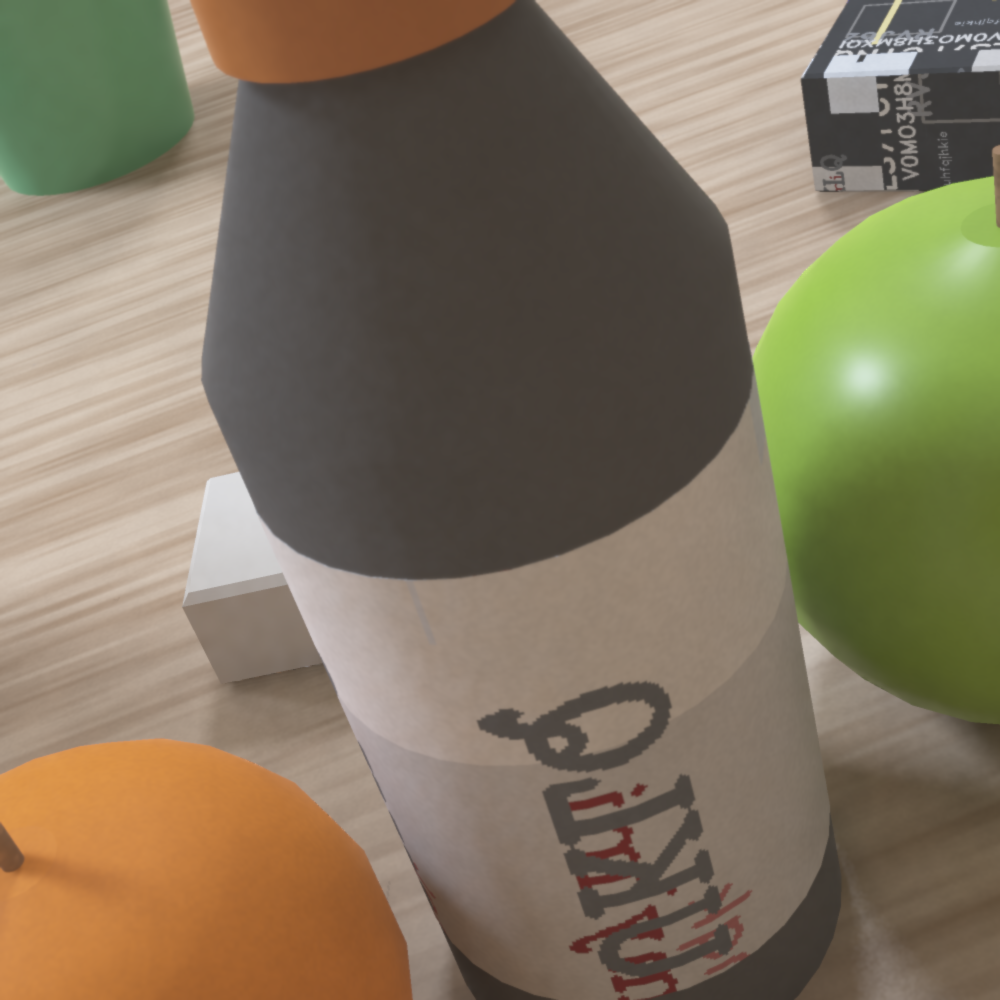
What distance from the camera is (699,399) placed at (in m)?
0.141

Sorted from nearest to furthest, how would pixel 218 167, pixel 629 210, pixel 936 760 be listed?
pixel 629 210
pixel 936 760
pixel 218 167

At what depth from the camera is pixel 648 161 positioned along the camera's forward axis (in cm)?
14.0

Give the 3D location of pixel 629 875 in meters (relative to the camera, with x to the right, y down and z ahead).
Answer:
(0.014, 0.041, 0.167)

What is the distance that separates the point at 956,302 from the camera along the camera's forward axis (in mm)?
182

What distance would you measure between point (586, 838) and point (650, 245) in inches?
2.55

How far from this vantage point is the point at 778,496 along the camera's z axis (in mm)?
197

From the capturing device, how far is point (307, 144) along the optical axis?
129mm

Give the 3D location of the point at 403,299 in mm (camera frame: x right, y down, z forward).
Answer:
(-8, -17, 129)

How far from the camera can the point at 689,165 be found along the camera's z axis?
374mm

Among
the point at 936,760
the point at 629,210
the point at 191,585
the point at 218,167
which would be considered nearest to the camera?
the point at 629,210

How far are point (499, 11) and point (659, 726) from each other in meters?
0.072

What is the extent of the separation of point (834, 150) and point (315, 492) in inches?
9.17

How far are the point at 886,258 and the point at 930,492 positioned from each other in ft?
0.108

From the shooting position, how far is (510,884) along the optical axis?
171mm

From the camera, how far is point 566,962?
0.584 ft

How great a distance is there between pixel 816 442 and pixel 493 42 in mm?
79

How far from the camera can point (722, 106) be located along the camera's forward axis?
395 mm

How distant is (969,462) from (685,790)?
0.051 meters

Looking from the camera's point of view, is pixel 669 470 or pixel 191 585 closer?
pixel 669 470

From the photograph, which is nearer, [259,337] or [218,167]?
[259,337]

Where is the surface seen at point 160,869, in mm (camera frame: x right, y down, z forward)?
(-35, 38, 157)
